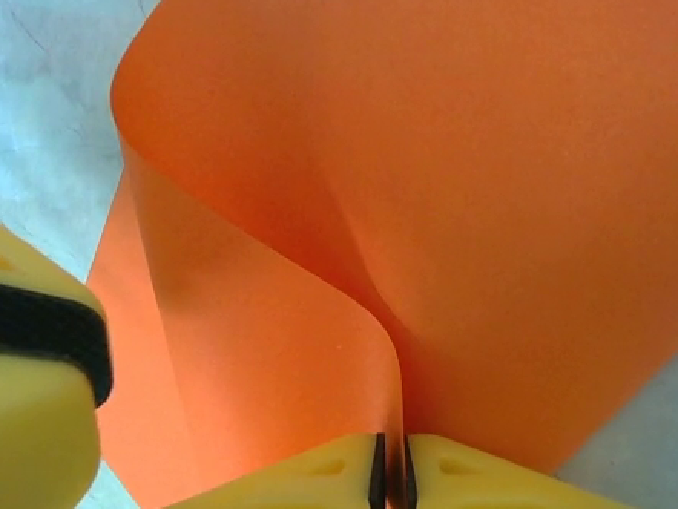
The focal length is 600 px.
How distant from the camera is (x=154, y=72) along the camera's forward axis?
112 mm

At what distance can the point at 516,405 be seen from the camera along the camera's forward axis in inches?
3.28

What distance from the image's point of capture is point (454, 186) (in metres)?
0.082

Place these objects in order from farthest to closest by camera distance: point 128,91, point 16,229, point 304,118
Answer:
point 16,229
point 128,91
point 304,118

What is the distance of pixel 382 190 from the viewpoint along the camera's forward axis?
8.9cm

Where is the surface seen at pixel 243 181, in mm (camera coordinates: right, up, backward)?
(-16, 13, -105)

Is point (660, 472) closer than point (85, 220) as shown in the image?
Yes

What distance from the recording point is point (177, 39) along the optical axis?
0.353 feet

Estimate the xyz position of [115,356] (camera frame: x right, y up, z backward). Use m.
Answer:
(-0.050, -0.023, -0.141)

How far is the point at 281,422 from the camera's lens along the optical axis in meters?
0.111

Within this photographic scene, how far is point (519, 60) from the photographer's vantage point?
0.240 ft

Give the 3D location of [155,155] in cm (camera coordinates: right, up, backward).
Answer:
(-3.5, 1.9, -11.6)

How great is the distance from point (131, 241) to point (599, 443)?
0.097 m

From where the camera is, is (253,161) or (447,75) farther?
(253,161)

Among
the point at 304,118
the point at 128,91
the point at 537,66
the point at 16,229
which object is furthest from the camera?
the point at 16,229

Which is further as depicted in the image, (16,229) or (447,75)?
(16,229)

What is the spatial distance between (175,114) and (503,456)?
0.080m

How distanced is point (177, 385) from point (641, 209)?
97 mm

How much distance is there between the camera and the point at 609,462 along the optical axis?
7.7cm

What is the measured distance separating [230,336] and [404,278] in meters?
0.040

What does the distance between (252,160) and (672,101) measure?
0.212 feet

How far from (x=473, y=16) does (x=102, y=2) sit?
0.259 feet

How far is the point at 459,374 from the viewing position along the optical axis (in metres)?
0.088
